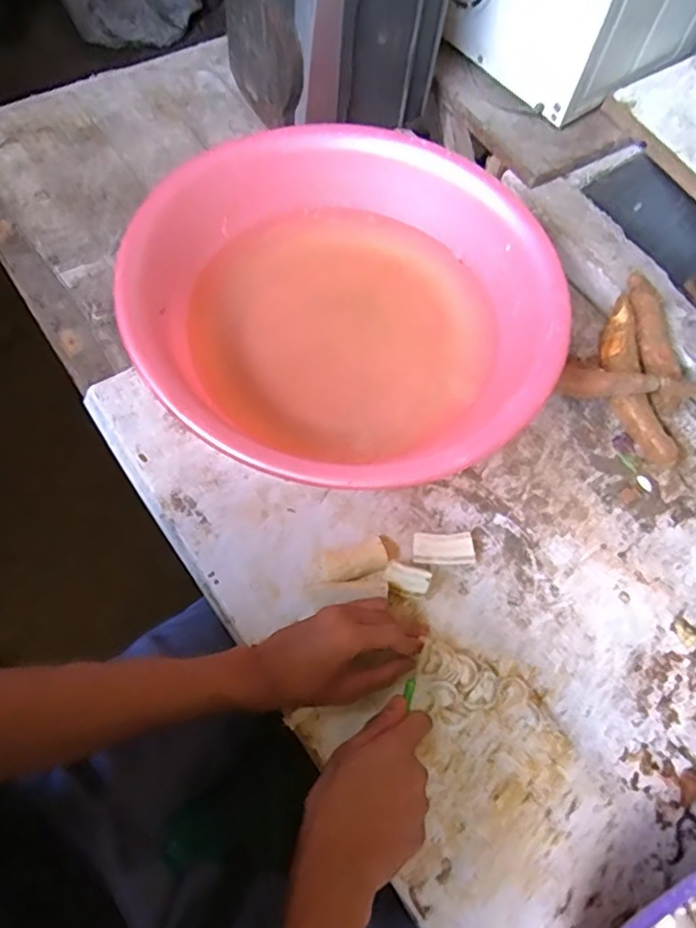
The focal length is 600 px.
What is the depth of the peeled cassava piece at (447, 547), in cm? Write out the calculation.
Edges: (412, 549), (474, 548)
Real span ~ 5.9 cm
Span in pixels = sqrt((474 - 412)**2 + (549 - 548)**2) = 62 px
Distance = focal length * real span / span in pixels = 600 * 5.9 / 62 = 57.1 cm
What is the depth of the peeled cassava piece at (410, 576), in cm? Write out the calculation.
Edges: (383, 572), (430, 585)
Real span ~ 4.4 cm
Span in pixels = sqrt((430 - 383)**2 + (585 - 572)**2) = 49 px
Distance = focal length * real span / span in pixels = 600 * 4.4 / 49 = 53.9 cm
